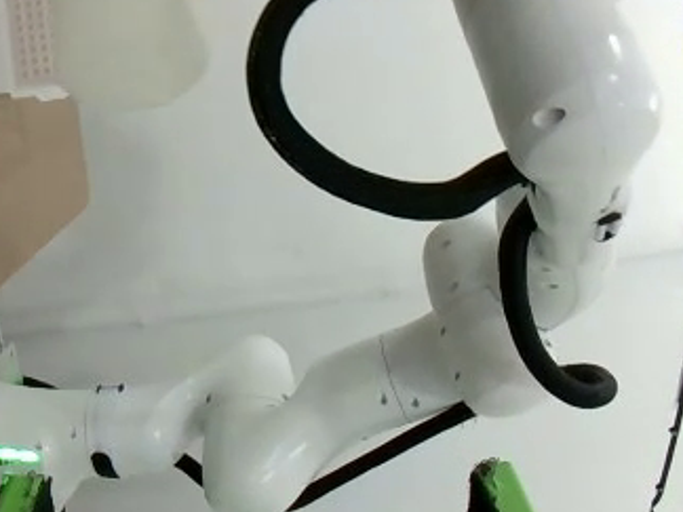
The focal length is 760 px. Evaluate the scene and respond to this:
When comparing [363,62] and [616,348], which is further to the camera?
[616,348]

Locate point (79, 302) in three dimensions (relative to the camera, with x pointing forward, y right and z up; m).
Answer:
(1.729, -0.618, -0.111)

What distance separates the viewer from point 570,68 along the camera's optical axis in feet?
1.259

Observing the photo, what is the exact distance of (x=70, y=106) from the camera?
3.094 feet

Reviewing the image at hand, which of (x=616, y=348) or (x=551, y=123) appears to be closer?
(x=551, y=123)

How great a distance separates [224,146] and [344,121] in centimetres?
27.4

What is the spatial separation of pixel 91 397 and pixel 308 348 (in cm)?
98.0

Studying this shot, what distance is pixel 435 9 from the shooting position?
5.225 feet

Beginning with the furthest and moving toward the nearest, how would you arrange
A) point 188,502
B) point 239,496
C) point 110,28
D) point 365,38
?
point 188,502 > point 365,38 > point 239,496 > point 110,28

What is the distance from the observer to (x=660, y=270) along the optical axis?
185.8 cm

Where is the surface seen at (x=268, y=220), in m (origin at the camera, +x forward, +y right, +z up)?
(1.746, -0.166, 0.082)

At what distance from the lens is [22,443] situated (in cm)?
84.1

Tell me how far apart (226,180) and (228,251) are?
0.557 ft

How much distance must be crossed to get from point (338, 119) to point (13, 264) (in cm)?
104.0

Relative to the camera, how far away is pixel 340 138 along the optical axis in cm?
166.4

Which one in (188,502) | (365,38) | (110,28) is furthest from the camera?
(188,502)

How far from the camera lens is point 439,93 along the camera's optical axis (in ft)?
5.413

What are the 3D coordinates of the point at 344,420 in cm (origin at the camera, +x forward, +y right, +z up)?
(84.2, 0.6, -18.3)

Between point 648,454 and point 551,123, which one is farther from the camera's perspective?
point 648,454

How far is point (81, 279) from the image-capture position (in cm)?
171.6

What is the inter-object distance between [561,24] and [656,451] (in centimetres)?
194.2

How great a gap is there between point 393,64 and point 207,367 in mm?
908

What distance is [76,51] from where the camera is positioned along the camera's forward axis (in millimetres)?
403
